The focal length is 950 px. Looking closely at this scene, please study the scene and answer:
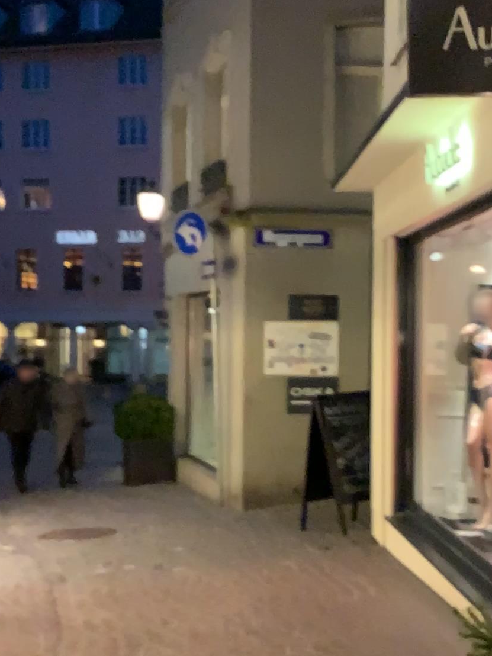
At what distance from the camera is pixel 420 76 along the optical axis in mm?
3206

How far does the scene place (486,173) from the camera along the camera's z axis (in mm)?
4816

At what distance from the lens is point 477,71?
3.15 meters

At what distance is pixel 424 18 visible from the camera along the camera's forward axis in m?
3.22
